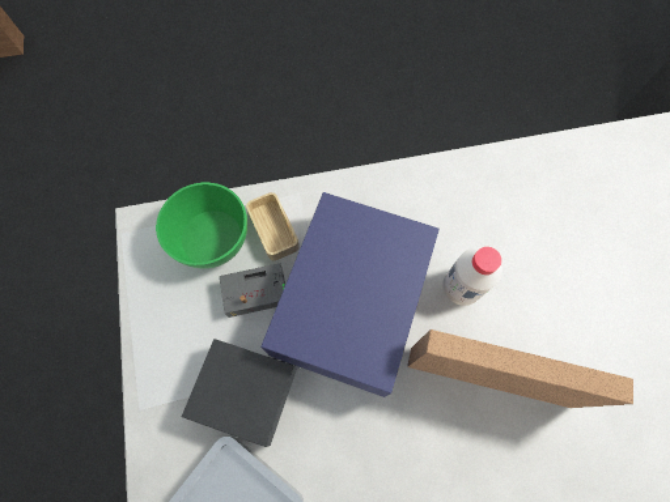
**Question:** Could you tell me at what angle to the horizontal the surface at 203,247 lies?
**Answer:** 0 deg

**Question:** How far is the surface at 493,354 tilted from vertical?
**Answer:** 90 deg

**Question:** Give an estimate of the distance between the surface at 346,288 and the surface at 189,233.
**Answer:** 25 cm

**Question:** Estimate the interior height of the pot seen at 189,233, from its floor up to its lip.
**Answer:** 5 cm

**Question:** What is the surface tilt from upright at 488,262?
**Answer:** 89 deg

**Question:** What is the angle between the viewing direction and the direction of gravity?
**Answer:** 20 deg

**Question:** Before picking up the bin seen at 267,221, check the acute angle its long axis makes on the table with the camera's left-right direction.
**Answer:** 64 deg

